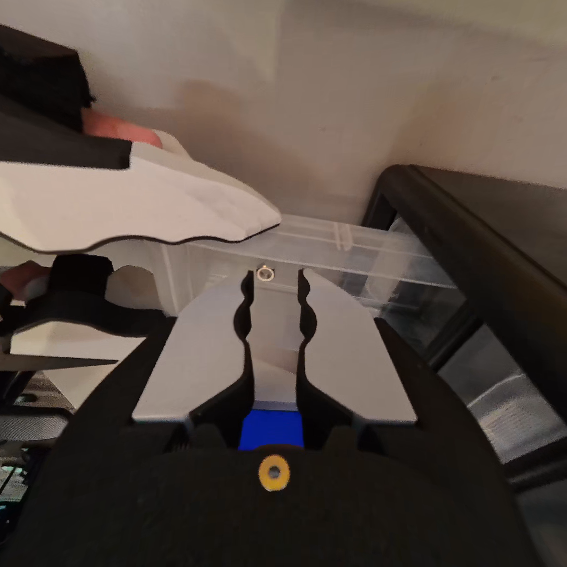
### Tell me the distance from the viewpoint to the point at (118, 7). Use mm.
Approximately 124 mm.

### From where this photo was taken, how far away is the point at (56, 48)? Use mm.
Approximately 72 mm.

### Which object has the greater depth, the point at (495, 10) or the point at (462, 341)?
The point at (495, 10).

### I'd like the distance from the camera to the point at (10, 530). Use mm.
Approximately 2095 mm.

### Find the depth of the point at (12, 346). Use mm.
Approximately 101 mm.

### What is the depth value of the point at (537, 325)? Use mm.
Approximately 66 mm.

